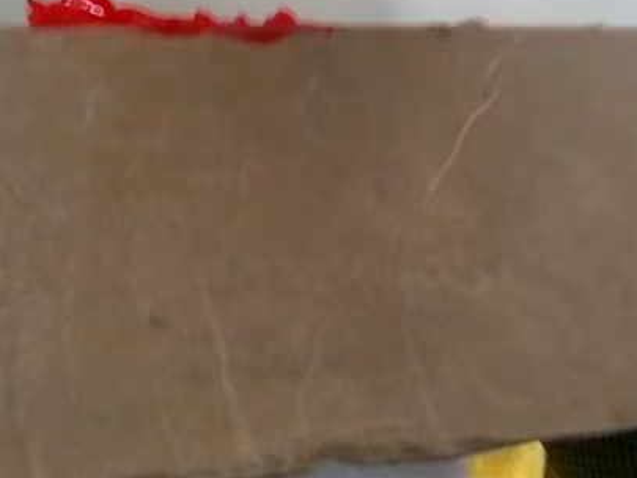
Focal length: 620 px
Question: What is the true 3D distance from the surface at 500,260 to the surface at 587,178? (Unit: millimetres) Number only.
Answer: 16

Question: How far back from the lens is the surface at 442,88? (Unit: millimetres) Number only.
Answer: 67

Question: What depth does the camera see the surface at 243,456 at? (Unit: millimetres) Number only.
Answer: 51

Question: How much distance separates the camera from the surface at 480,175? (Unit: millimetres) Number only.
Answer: 64

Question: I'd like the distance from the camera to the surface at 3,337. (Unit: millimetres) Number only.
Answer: 54

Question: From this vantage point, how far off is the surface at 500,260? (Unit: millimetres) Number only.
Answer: 61

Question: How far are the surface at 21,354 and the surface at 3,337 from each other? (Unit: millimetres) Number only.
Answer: 2

